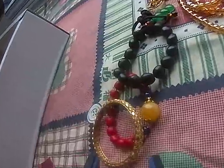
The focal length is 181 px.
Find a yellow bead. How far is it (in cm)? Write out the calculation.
Location: (151, 111)
Opposite edges: (141, 106), (160, 117)
Size in pixels = √((160 - 141)² + (117 - 106)²) = 22 px
Real size ≈ 1.8 cm
Distance = focal length × real size / size in pixels = 181 × 1.8 / 22 = 14.8 cm
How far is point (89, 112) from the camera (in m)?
0.22
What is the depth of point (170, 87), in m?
0.16
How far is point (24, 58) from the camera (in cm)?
24.8
